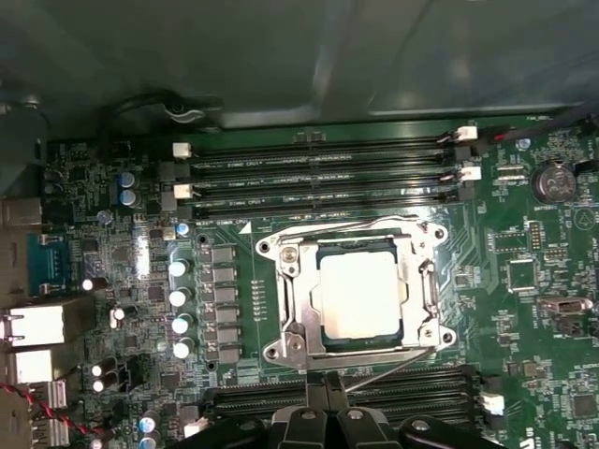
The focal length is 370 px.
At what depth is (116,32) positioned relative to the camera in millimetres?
110

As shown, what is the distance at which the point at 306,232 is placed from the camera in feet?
0.636

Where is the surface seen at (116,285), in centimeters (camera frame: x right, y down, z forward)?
(-9.5, 2.9, 19.1)

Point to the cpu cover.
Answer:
(298, 304)

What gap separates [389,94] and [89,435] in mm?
220

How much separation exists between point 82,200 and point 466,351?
0.718 feet

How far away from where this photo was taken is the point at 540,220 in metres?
0.203

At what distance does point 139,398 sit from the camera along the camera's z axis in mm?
190

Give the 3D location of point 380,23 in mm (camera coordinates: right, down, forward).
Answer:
(25, -63, 113)

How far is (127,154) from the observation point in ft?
0.634

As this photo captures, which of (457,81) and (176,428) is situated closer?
(457,81)

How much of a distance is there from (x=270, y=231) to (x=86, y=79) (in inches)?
4.08

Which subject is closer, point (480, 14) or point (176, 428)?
point (480, 14)

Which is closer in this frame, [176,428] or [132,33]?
[132,33]

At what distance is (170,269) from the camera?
0.606 feet

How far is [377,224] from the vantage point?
19.6cm

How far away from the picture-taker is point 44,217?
6.63 inches

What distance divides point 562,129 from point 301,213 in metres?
0.155
